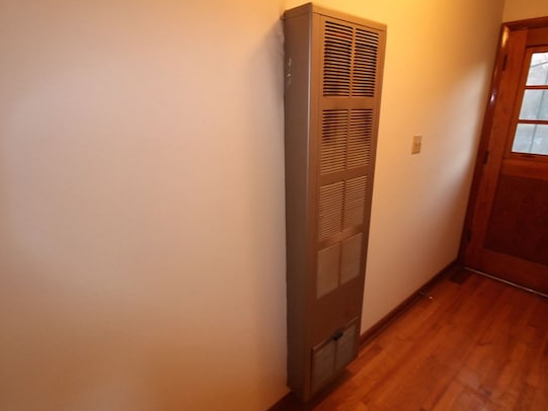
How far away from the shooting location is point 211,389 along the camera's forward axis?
115 centimetres

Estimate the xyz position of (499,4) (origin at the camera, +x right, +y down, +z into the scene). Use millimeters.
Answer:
(1753, -1558, 2098)

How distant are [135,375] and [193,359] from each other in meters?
0.21

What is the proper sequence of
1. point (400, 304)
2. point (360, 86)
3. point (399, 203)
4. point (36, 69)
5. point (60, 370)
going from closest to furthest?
point (36, 69), point (60, 370), point (360, 86), point (399, 203), point (400, 304)

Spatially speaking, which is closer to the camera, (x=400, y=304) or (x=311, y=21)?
(x=311, y=21)

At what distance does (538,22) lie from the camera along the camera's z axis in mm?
2016

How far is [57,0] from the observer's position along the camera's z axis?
0.62m

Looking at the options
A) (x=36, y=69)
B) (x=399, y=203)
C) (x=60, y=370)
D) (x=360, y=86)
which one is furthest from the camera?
(x=399, y=203)

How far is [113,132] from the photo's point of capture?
2.44 ft

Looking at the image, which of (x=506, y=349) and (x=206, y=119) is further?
(x=506, y=349)

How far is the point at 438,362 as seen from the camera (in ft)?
5.64

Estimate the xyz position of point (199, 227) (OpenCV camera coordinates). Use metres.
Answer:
(-0.25, 0.07, 0.96)

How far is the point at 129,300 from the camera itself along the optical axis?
87 centimetres

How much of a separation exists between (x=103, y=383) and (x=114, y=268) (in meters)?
0.37

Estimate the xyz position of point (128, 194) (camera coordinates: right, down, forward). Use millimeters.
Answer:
(-409, -30, 801)

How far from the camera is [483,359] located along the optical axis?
5.68 ft

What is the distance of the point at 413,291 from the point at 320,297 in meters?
1.43

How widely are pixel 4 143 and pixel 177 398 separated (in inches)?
38.7

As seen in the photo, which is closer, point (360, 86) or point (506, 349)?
point (360, 86)

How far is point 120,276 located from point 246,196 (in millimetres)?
473

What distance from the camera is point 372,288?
5.88 feet

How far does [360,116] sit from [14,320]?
123cm

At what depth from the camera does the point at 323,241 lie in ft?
3.73
